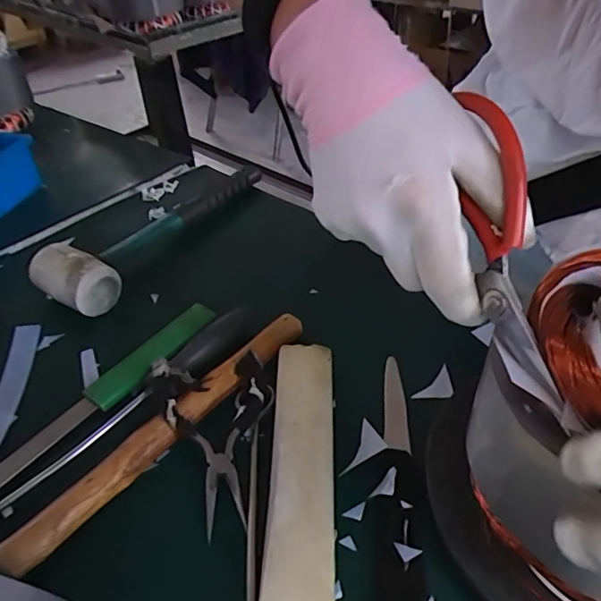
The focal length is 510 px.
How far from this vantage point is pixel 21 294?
0.446 meters

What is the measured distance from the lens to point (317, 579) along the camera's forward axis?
0.250 m

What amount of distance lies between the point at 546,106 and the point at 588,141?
1.32 inches

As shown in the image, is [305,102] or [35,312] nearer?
[305,102]

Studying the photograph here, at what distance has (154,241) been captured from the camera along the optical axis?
49.9 centimetres

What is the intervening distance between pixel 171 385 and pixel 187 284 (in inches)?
8.17

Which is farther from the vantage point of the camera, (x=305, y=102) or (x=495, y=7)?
(x=495, y=7)

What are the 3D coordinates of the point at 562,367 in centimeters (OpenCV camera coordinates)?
(10.7, 2.7, 20.7)

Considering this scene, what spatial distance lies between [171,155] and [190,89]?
129.5 cm

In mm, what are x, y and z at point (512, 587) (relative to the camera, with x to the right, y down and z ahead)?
(112, 152, 269)

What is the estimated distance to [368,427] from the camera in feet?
1.157

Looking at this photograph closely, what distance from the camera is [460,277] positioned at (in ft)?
0.729

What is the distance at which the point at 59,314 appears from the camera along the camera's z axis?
438 mm

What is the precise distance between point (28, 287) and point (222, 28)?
74.8 cm

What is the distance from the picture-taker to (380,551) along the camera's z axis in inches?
11.13

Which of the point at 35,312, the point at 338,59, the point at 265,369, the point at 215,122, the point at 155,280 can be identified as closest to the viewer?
the point at 338,59

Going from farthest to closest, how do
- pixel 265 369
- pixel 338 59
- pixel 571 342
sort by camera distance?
1. pixel 265 369
2. pixel 338 59
3. pixel 571 342

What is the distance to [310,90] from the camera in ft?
0.789

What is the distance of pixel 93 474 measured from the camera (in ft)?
1.010

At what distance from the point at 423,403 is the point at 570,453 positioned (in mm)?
181

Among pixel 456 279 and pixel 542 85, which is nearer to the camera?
pixel 456 279

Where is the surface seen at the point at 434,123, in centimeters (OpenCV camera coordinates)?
(5.9, -7.8, 22.5)

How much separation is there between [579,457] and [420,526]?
133 mm
